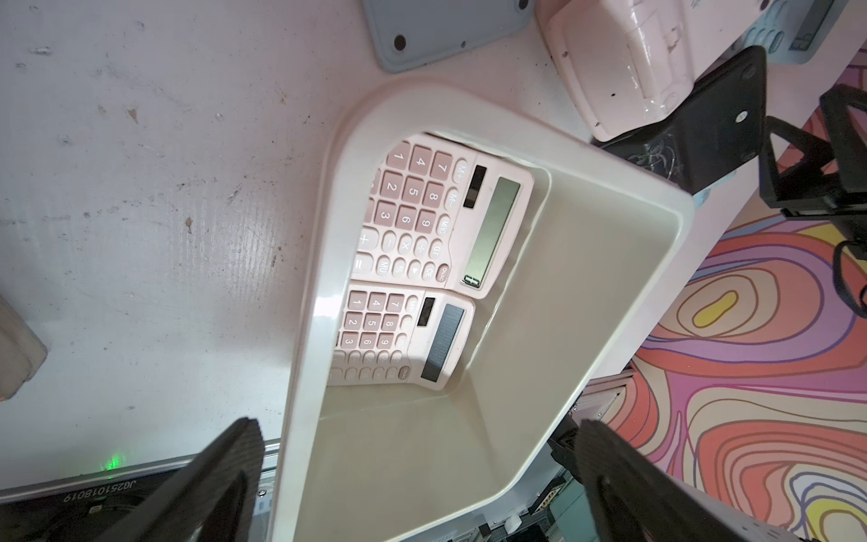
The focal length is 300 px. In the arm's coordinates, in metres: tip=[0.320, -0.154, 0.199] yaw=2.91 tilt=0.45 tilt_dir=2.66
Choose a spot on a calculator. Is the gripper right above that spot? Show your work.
Calculator: pixel (449, 196)
Where the gripper would land: (334, 211)
Gap right in the image ~ 0.089 m
Gap up in the image ~ 0.005 m
Image right, in the arm's axes = (cos(yaw), sin(yaw)) = (cos(2.91), sin(2.91)) = (-0.973, 0.230)
Image up, in the arm's axes = (-sin(yaw), cos(yaw)) = (-0.230, -0.973)
Move = gap right * image right + gap up * image up = 0.089 * (-0.973, 0.230) + 0.005 * (-0.230, -0.973) = (-0.088, 0.016) m
New position = tip + move = (0.320, -0.154) + (-0.088, 0.016) = (0.232, -0.138) m
Length of the move = sqrt((-0.088)**2 + 0.016**2) = 0.089 m
Lined up (within 0.02 m)? 0.089 >= 0.02, so no
